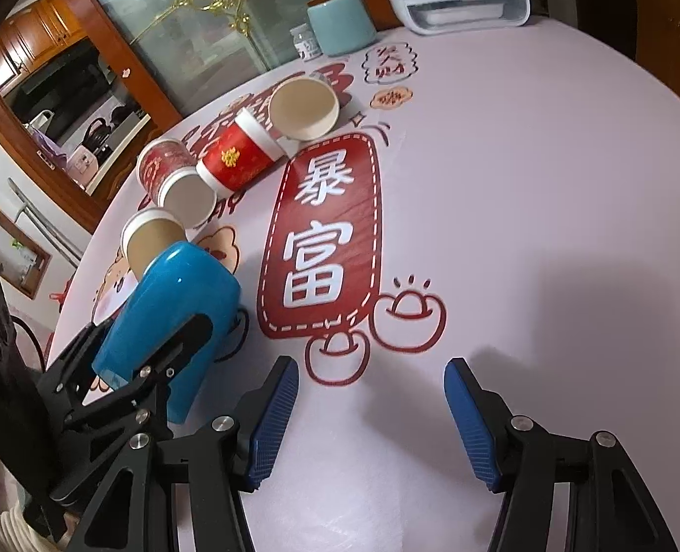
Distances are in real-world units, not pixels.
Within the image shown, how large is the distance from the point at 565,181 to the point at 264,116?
1.350 feet

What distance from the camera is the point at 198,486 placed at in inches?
2.01

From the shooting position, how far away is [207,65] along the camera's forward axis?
0.629 m

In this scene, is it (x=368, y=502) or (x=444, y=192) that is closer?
(x=368, y=502)

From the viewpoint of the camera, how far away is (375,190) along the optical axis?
223mm

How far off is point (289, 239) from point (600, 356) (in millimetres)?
220

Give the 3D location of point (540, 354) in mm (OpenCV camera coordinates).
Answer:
(98, 38, 121)

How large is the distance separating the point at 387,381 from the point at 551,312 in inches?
3.73

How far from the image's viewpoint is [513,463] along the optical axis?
58 mm

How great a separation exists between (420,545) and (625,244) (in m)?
0.207

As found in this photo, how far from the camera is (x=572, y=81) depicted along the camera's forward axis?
219mm

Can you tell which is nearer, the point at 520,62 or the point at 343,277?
the point at 343,277

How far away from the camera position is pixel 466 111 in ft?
0.788

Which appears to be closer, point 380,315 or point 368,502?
point 368,502

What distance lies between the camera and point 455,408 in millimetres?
99

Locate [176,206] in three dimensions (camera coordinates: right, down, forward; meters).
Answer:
(-0.167, -0.072, 0.271)

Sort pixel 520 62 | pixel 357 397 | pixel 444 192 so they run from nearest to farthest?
1. pixel 357 397
2. pixel 444 192
3. pixel 520 62

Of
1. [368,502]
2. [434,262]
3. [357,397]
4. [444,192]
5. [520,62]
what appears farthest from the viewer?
[520,62]

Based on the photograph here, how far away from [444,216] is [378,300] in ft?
0.234

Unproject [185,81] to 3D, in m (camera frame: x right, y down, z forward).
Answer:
(-0.463, -0.563, 0.659)

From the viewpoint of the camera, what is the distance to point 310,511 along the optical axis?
0.407 feet

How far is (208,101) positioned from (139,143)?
113.2cm

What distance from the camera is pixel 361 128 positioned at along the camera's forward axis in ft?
0.922
